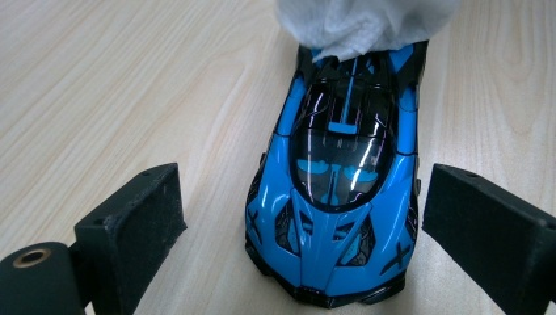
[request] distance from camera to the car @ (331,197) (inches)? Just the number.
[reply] 4.5
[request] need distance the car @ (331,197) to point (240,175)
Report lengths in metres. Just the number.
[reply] 0.056
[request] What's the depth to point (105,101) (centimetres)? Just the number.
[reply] 19.5
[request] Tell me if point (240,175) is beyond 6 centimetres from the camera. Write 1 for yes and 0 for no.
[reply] 1
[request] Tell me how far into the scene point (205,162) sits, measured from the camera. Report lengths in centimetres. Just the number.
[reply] 15.9
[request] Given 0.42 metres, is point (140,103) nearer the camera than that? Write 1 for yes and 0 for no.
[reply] 1
